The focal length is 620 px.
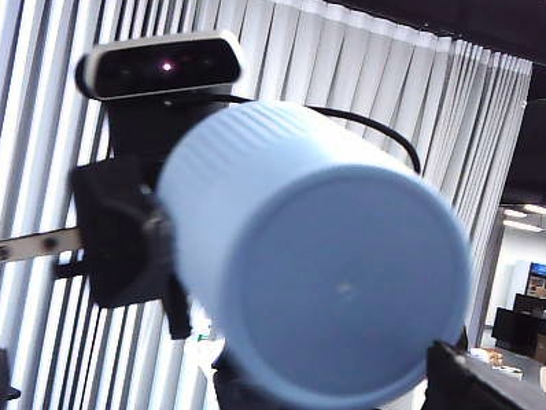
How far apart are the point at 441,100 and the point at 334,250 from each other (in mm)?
3636

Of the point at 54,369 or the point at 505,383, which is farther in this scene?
the point at 54,369

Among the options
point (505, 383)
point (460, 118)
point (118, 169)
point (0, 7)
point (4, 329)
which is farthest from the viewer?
point (460, 118)

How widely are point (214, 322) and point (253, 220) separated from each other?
1.02 inches

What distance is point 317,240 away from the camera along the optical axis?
0.135 metres

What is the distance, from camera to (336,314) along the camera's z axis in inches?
5.44

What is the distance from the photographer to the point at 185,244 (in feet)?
0.538

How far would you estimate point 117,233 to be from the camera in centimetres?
22.8

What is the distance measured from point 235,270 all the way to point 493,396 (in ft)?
0.180

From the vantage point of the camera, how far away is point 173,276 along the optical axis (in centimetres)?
22.2

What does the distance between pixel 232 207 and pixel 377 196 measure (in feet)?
0.105

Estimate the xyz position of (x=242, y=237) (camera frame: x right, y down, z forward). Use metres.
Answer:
(-0.007, 0.007, 0.133)

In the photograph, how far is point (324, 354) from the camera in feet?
0.454

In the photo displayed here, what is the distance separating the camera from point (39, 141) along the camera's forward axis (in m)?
3.074

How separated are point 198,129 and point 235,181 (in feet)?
0.172

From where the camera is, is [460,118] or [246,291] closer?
[246,291]

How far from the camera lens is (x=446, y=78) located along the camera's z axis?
11.839 ft

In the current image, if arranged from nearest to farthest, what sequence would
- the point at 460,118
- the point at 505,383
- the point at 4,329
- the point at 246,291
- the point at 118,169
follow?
the point at 505,383, the point at 246,291, the point at 118,169, the point at 4,329, the point at 460,118

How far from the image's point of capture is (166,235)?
20.5 cm

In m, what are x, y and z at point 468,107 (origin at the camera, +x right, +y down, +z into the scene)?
(1.089, -0.542, 3.653)

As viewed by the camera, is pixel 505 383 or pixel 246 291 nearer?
pixel 505 383

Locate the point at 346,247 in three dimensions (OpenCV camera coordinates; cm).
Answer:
(1.6, 0.9, 13.7)

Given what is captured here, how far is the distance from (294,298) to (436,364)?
0.105 ft
